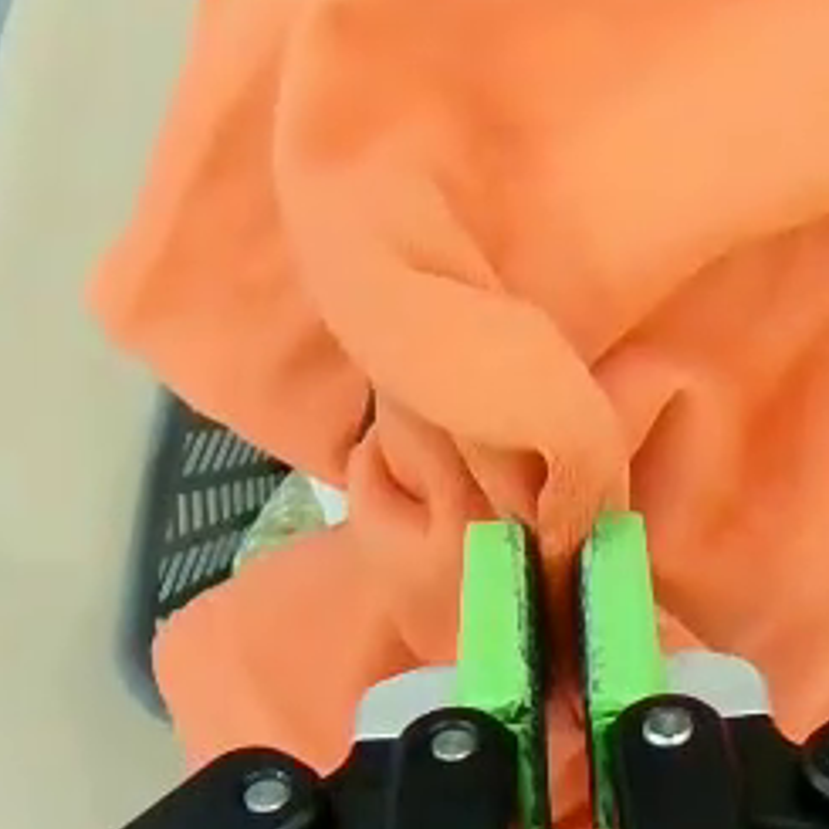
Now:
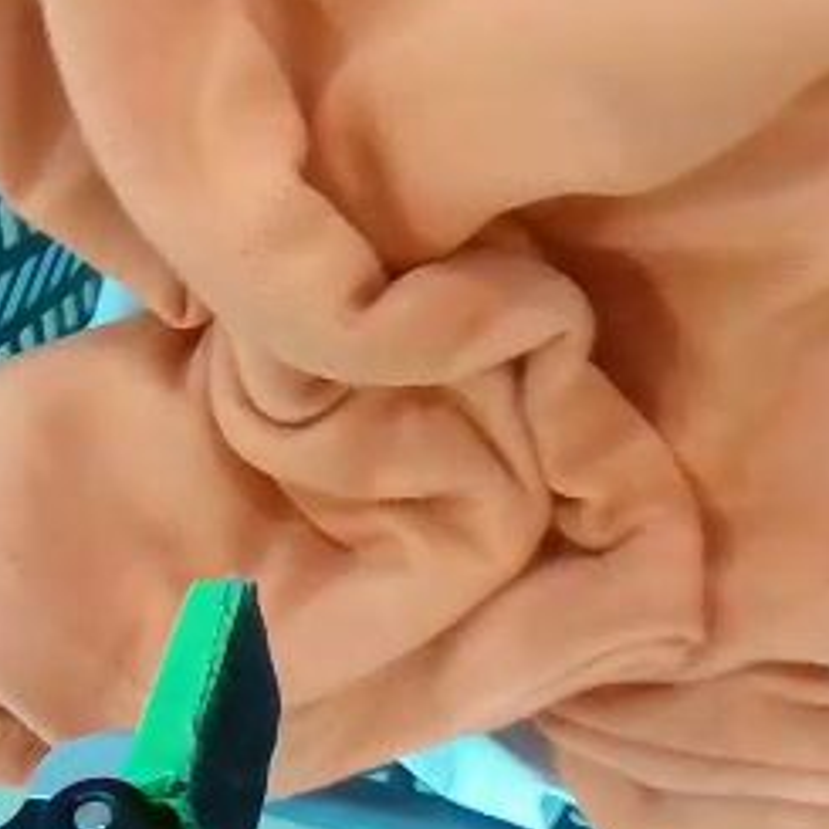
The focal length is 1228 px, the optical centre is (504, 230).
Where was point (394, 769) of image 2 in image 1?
hidden
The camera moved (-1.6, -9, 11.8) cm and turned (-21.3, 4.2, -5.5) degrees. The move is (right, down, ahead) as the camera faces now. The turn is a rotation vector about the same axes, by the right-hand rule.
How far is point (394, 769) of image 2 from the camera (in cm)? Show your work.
Match in image 1: hidden, so can't triangulate
Estimated depth: about 23.1 cm
